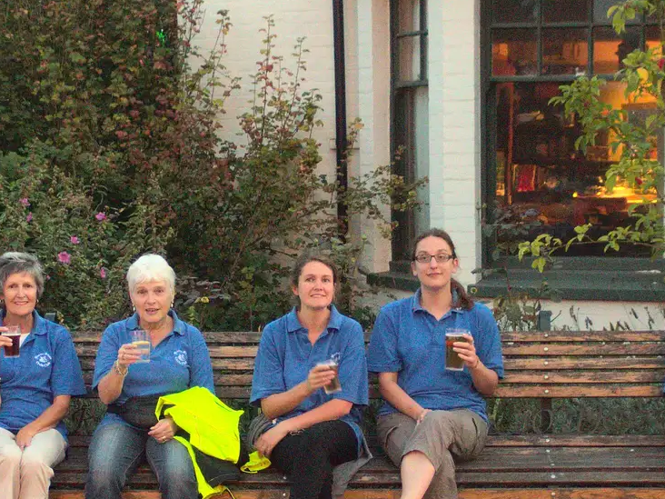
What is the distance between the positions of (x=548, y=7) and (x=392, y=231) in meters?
1.80

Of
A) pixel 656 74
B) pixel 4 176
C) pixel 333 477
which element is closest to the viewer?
pixel 333 477

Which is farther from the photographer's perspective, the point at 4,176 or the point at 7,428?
the point at 4,176

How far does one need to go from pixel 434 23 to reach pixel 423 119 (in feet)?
2.37

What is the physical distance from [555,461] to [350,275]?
4269 mm

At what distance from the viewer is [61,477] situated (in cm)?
593

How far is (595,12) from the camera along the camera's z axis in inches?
389

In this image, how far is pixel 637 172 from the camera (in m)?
7.38

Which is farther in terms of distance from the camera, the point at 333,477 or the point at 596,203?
the point at 596,203

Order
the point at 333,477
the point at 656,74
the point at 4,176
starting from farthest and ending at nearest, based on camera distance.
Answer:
1. the point at 4,176
2. the point at 656,74
3. the point at 333,477

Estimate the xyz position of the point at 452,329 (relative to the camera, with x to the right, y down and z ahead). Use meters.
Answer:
(0.49, 0.33, 6.18)

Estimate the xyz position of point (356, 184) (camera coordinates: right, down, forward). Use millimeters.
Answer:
(161, -436, 10321)

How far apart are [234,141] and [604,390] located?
16.0ft

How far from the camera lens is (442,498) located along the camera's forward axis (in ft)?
19.0

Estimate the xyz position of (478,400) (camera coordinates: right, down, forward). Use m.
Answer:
(0.59, 0.62, 6.22)

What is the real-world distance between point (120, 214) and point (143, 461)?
420 centimetres

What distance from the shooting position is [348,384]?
6004 millimetres

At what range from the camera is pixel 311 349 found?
6.05m

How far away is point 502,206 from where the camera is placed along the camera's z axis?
10.0 m

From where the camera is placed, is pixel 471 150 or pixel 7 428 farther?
pixel 471 150

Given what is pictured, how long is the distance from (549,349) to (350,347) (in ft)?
3.18

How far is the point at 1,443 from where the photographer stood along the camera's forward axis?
5823mm

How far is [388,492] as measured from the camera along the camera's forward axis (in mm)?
5913
